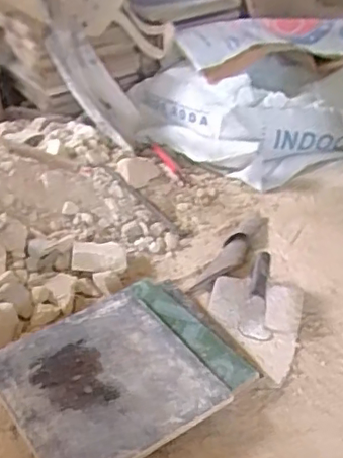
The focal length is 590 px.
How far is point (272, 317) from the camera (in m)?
0.864
